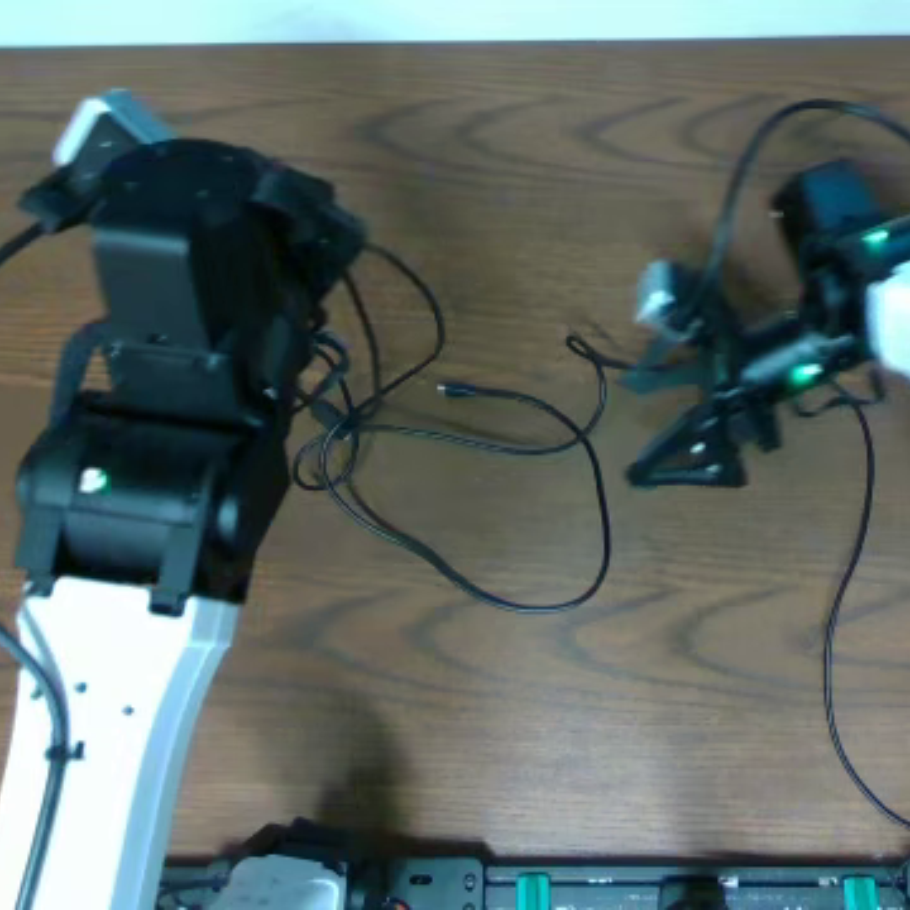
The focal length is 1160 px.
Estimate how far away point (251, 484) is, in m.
0.435
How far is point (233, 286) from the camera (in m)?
0.440
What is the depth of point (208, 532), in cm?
41.4
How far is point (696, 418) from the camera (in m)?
0.729
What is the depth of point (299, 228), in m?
0.542
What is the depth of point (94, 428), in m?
0.427
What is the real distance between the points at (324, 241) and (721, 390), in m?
0.286
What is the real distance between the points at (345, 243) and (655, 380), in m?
0.345
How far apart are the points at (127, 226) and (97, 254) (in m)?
0.016
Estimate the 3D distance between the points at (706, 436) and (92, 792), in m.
0.433
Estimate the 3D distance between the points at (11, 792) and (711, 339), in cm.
55.4
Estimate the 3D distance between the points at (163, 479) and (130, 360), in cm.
5.6
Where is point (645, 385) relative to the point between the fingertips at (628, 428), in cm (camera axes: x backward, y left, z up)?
-3.4, -1.4, 3.3
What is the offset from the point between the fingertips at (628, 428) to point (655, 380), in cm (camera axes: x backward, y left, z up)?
-3.2, -2.1, 3.6
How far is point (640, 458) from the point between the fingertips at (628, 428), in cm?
5.6
